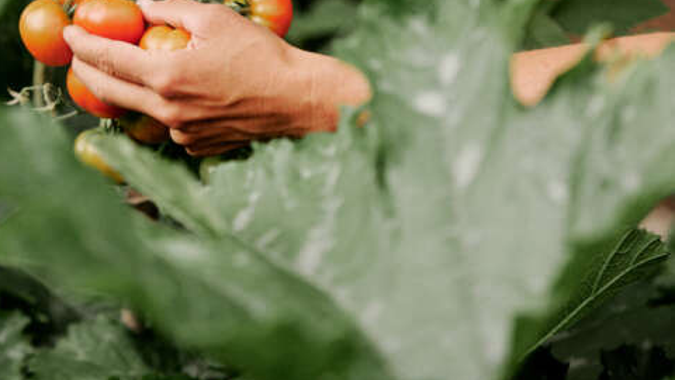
What's nearer the camera in this picture, the spot at pixel (554, 216) or the spot at pixel (222, 73)? Answer: the spot at pixel (554, 216)
Answer this for the image: the spot at pixel (484, 113) closer to the camera than the cluster of tomatoes located at (125, 21)? Answer yes or no. Answer: yes
Quick one: depth of the spot at pixel (107, 26)? Answer: 875mm
What's the spatial distance between the spot at pixel (554, 216) and the spot at pixel (222, 73)? Answer: 240mm
how far away is the cluster of tomatoes located at (125, 21) from the spot at pixel (484, 113) Answer: 249mm
